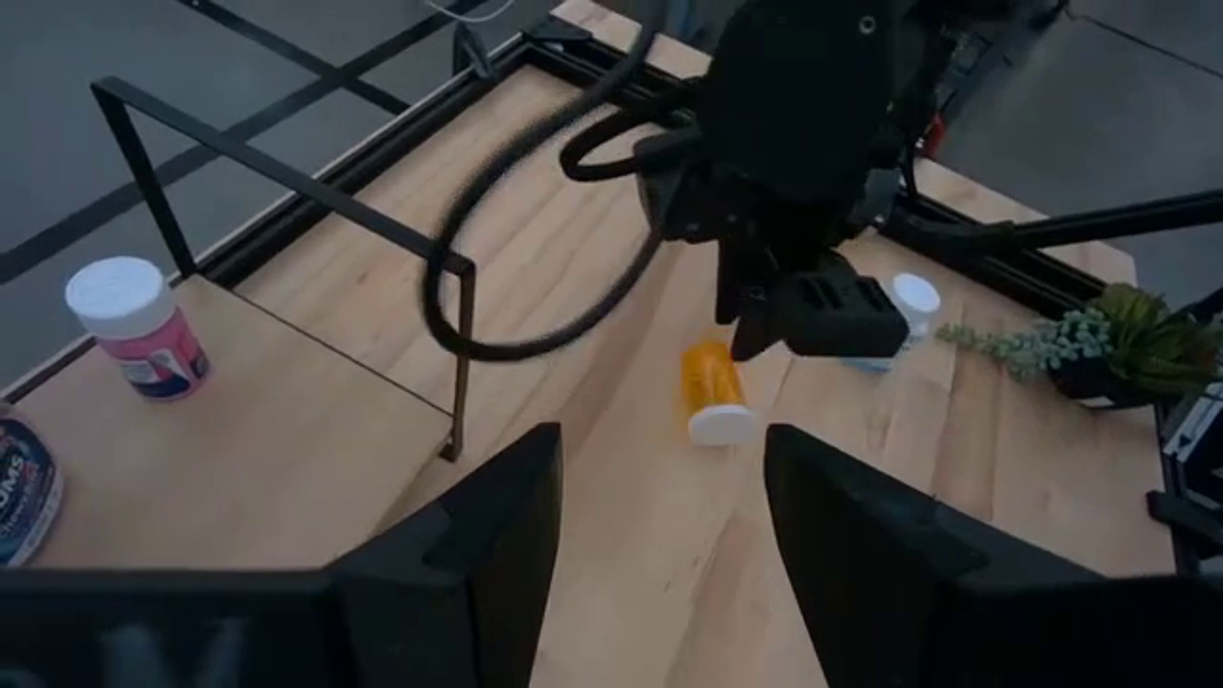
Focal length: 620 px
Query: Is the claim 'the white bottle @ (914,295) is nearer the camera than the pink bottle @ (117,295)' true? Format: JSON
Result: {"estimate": "no"}
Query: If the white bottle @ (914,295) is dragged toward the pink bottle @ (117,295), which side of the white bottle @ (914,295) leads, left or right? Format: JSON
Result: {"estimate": "left"}
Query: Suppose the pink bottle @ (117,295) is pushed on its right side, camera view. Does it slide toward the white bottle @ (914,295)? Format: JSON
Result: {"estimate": "no"}
